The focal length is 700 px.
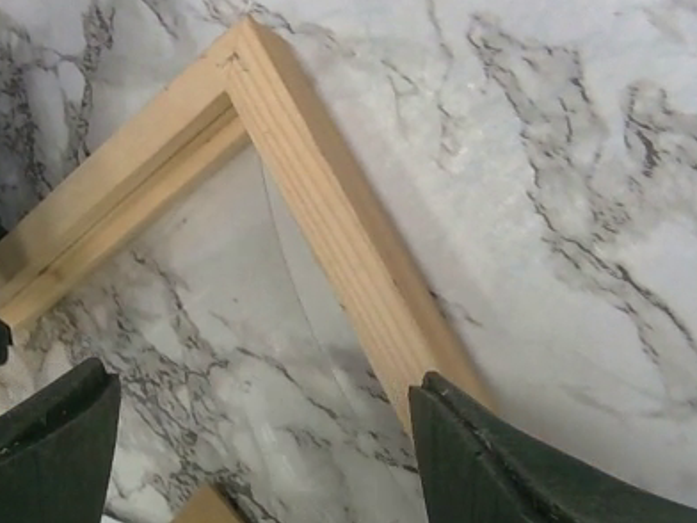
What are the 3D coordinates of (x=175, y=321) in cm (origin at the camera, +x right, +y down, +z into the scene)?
(-5.3, 1.8, 21.1)

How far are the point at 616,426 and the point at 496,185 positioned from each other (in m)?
0.061

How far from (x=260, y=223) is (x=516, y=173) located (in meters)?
0.072

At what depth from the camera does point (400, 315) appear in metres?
0.163

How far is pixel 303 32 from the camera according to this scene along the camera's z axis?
0.197 m

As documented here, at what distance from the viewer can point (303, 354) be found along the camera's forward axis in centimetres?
19.1

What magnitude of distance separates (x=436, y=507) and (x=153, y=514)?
12.1 centimetres

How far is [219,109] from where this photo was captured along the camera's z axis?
0.190 m

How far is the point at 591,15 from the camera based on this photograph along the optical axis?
165mm

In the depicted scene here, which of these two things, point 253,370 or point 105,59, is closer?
point 253,370

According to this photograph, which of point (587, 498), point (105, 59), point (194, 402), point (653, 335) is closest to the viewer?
point (587, 498)

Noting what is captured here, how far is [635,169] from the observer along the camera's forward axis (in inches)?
6.29

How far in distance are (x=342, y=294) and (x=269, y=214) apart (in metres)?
0.042

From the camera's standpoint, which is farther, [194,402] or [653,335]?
[194,402]

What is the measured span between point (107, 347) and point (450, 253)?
11.7cm

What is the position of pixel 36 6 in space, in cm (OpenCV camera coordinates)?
(-11.1, -9.1, 24.3)

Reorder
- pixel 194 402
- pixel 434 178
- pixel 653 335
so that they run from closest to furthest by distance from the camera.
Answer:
pixel 653 335, pixel 434 178, pixel 194 402

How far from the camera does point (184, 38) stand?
8.44 inches

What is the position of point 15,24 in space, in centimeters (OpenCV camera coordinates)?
(-12.2, -8.7, 24.8)

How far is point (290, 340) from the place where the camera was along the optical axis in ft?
0.634

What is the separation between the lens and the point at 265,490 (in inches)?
7.64

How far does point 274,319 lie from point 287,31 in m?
0.081

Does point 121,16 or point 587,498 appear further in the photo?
point 121,16
